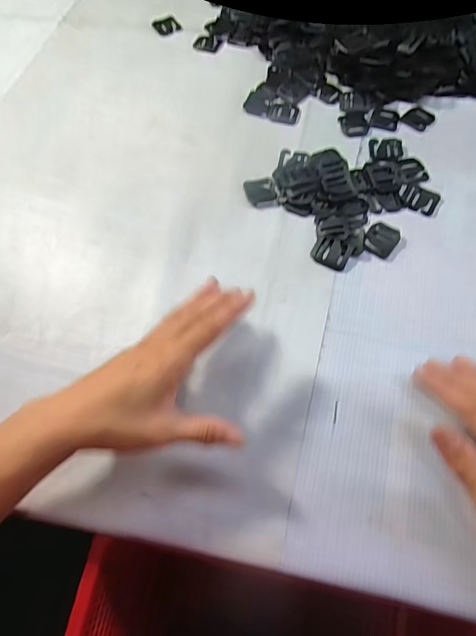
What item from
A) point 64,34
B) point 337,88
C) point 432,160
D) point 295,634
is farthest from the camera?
point 64,34

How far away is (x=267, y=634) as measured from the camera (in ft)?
1.24

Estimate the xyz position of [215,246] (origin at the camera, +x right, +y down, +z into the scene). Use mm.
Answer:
(-22, -70, 395)

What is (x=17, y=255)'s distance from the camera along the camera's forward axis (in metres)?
0.40

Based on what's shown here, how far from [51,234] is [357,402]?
0.33 metres

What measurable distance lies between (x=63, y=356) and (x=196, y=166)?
24.5 centimetres

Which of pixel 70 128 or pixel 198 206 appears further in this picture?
pixel 70 128

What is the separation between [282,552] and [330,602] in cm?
16.4

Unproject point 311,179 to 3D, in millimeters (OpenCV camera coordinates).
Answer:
(74, -138, 409)

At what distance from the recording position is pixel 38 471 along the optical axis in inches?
9.68

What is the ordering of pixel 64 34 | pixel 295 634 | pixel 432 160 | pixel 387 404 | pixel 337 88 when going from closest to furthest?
pixel 387 404
pixel 295 634
pixel 432 160
pixel 337 88
pixel 64 34

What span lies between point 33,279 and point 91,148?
0.18m

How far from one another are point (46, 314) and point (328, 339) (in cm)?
25.0

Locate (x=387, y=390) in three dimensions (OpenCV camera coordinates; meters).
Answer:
(0.120, 0.058, 0.328)

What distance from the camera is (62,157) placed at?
0.46 m

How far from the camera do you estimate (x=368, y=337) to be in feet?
1.14

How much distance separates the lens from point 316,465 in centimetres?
30.4

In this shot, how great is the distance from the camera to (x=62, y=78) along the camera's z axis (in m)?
0.52

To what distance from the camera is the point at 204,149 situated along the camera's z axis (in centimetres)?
45.9

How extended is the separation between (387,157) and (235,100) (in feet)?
0.63

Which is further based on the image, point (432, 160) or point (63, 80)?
point (63, 80)

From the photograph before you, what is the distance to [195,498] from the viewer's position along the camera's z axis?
0.29m
